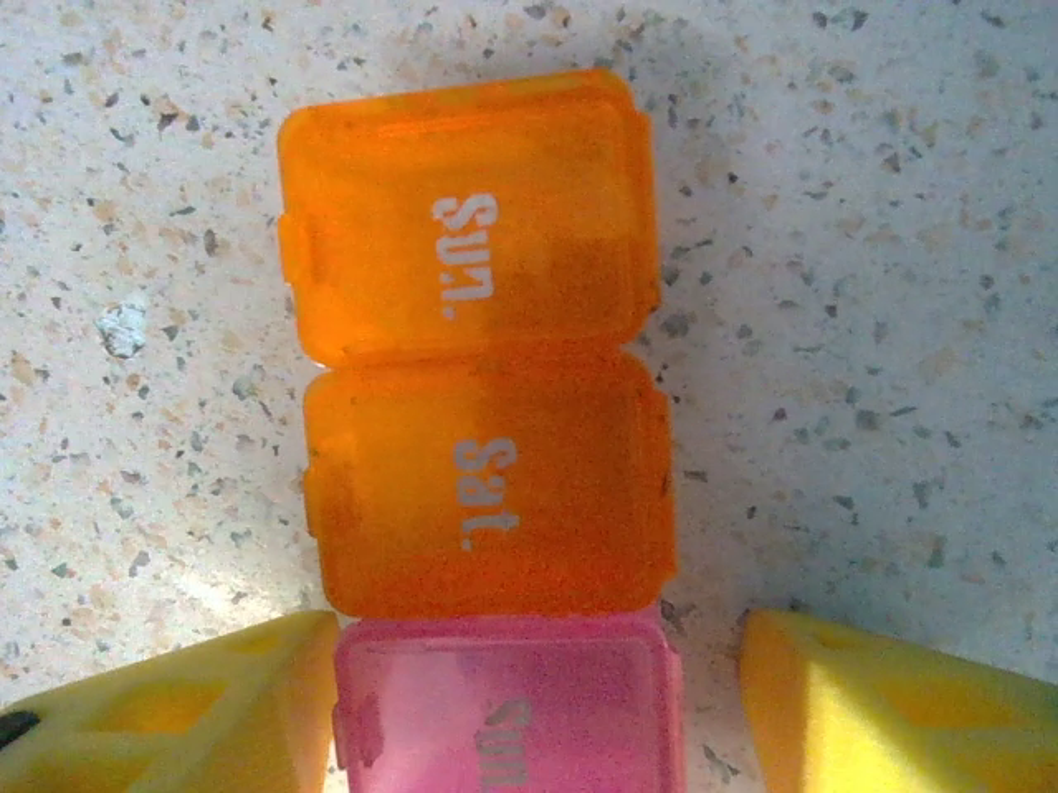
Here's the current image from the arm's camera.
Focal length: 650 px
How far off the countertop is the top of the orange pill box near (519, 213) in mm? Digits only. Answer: 24
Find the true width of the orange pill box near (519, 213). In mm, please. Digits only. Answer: 28
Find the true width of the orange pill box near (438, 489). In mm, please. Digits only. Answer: 28
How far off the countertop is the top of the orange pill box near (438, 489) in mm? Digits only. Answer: 24
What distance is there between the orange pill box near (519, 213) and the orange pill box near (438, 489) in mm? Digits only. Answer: 31
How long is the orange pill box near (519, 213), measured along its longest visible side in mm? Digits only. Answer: 40
